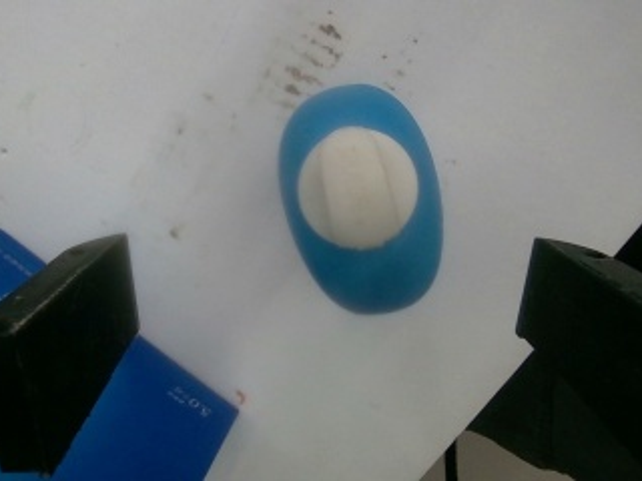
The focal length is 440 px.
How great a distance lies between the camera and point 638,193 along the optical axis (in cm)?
29.2

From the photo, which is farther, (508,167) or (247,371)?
(247,371)

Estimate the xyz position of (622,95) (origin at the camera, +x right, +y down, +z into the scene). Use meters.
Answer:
(0.185, -0.090, 0.285)

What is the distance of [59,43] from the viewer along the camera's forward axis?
0.31m

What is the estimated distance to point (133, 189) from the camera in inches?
12.50

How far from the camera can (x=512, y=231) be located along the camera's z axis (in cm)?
30.1

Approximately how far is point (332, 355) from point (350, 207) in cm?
22.9

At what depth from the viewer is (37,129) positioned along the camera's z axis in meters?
0.32

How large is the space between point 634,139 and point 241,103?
0.832 feet

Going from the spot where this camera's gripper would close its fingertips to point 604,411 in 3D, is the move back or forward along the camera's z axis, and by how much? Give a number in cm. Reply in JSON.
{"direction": "back", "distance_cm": 3.2}

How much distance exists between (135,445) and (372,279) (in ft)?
0.61

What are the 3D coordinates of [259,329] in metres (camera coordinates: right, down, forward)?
(-0.047, 0.067, 0.324)

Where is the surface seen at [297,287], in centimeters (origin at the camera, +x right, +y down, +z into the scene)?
(-1.8, 3.4, 31.8)

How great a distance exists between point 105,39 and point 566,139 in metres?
0.33

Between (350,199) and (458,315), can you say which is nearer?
(350,199)

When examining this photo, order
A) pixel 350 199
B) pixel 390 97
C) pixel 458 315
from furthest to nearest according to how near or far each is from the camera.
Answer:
pixel 458 315 → pixel 390 97 → pixel 350 199

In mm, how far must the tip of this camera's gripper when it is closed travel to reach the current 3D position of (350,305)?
55

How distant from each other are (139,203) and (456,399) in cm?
27.4

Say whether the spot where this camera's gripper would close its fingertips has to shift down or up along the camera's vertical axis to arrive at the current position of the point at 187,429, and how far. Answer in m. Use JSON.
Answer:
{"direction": "down", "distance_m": 0.119}

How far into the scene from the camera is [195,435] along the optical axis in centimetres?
27.9

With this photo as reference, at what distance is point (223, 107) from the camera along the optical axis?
30.5 centimetres

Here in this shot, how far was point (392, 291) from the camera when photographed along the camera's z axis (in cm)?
15.4

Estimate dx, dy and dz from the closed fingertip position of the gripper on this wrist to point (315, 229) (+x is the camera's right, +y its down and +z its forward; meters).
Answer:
(-0.002, -0.010, 0.010)

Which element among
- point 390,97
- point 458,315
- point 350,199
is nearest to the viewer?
point 350,199

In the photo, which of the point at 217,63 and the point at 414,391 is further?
the point at 414,391

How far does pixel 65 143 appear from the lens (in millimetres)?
317

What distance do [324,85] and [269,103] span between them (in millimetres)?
39
